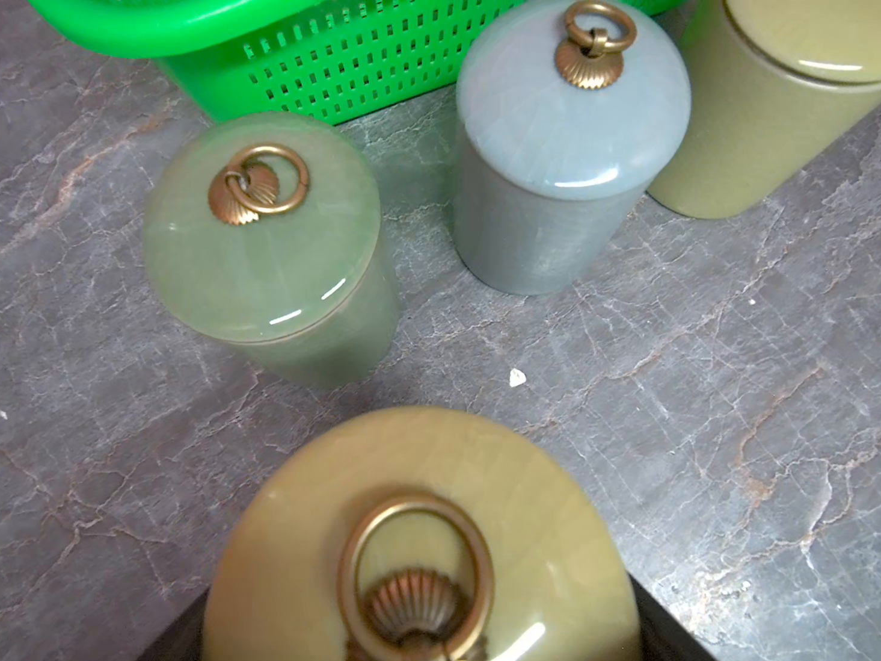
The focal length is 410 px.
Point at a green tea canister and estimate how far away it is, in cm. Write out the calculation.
Pixel: (266, 259)
Opposite edges: (149, 279), (380, 233)
Apparent span = √((380 − 149)² + (279 − 233)²) = 236 px
Real span ≈ 7.4 cm
Distance = focal length × real span ÷ apparent span = 410 × 7.4 ÷ 236 = 12.9 cm
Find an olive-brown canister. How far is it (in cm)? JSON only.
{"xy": [792, 66], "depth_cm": 14.0}
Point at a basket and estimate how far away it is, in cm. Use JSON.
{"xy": [331, 61], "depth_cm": 18.9}
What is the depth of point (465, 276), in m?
0.217
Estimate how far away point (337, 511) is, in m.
0.071
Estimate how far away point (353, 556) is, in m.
0.064
